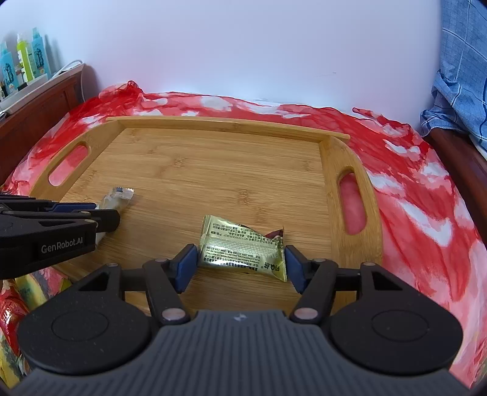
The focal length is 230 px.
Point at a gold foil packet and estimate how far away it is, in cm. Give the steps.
Pixel: (227, 244)
Opposite edges: (241, 271), (249, 227)
Apparent span = √((249 − 241)² + (271 − 227)²) = 45 px
True span ≈ 3.0 cm
Depth = focal length × true span / apparent span = 230 × 3.0 / 45 = 15.3 cm
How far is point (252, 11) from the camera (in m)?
0.372
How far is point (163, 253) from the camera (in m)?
0.172
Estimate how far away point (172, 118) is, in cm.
30.9
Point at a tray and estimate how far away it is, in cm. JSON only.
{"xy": [266, 176], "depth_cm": 23.9}
